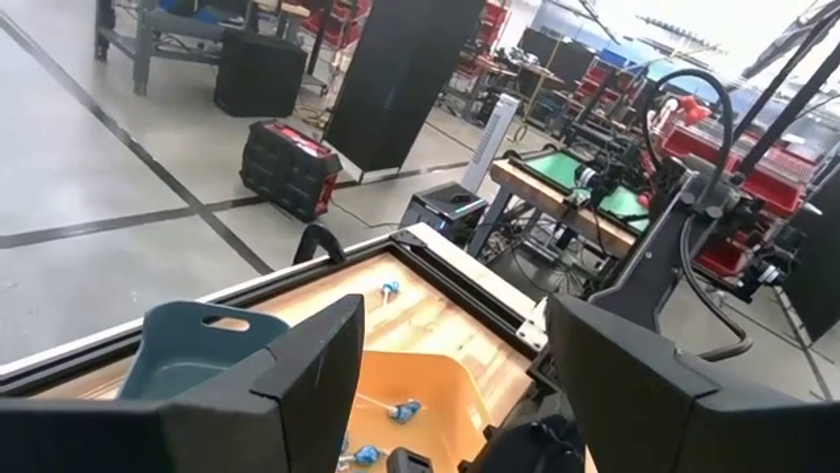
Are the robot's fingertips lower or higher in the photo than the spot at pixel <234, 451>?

higher

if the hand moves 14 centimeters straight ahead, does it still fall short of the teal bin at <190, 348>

yes

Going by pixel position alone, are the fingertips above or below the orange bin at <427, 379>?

above

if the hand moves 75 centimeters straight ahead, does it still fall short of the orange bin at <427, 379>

no

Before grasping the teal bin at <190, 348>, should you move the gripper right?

no

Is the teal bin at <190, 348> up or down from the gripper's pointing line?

down

